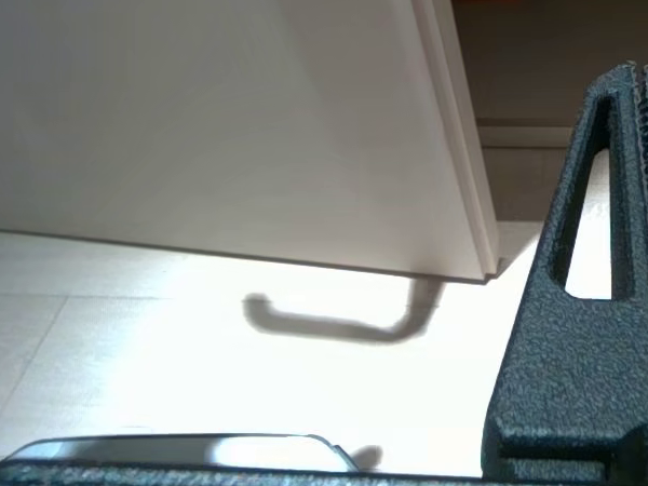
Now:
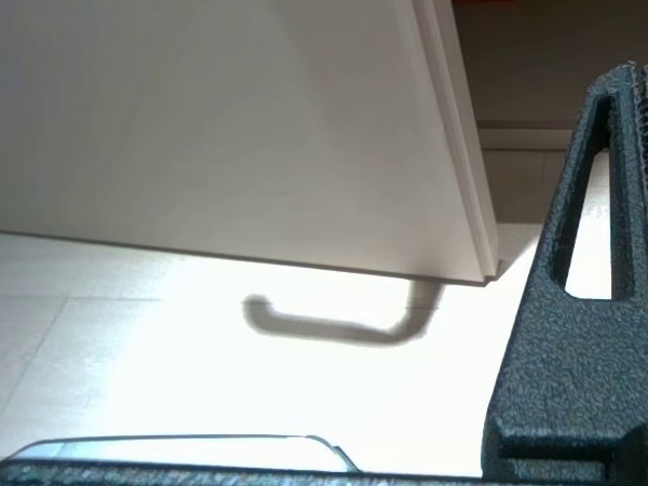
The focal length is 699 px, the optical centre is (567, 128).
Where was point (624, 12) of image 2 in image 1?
[625, 9]
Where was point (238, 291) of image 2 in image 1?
[238, 289]
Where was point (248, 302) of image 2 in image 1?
[249, 301]
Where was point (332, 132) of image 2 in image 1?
[331, 130]
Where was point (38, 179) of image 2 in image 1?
[38, 178]
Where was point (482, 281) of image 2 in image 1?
[482, 279]
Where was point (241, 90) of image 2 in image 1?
[240, 88]
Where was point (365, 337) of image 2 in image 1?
[366, 335]
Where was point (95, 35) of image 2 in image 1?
[94, 34]
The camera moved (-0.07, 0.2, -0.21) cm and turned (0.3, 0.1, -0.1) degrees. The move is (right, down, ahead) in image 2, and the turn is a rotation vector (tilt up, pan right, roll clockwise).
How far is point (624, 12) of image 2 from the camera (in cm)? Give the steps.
In image 1: (625, 9)
Lens distortion: small
With the camera's turn undone = (625, 9) rotated by (-0.3, -0.1, 0.1) degrees = (624, 13)
Disparity in y = 13 − 12 = 1 px, too small to triangulate
Depth ≈ 114.0 cm
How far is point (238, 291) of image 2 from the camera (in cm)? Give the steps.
In image 1: (238, 289)
Lens distortion: small
With the camera's turn undone = (238, 289) rotated by (-0.3, -0.1, 0.1) degrees = (236, 292)
Disparity in x = 236 − 238 = -2 px, too small to triangulate
Depth ≈ 90.4 cm
